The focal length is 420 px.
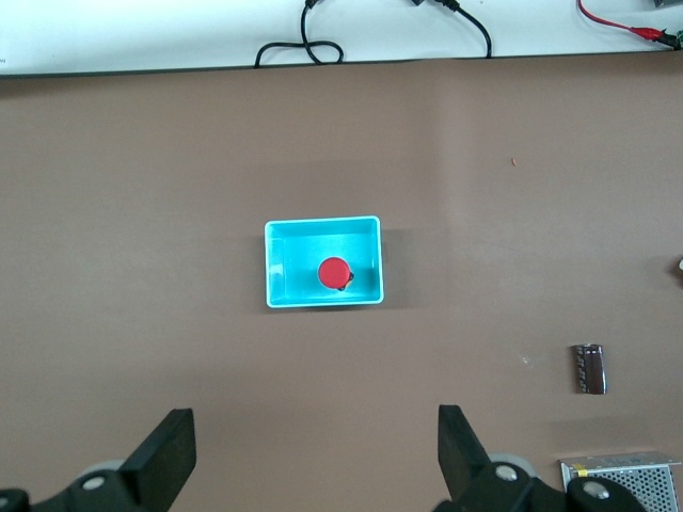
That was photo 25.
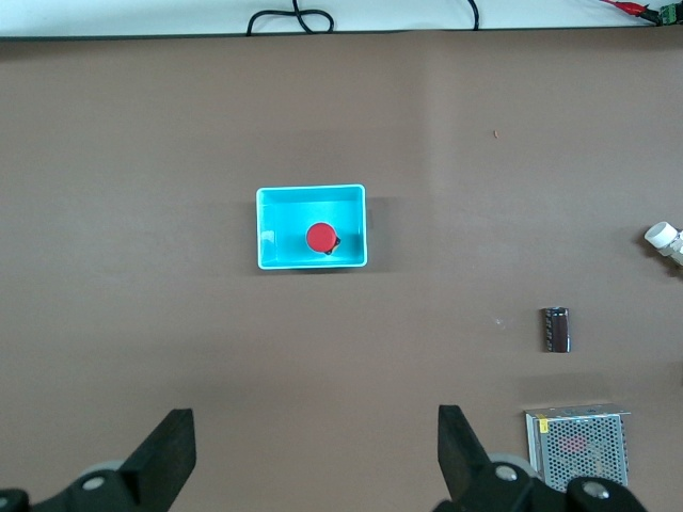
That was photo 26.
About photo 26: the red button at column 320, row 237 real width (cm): 4.3
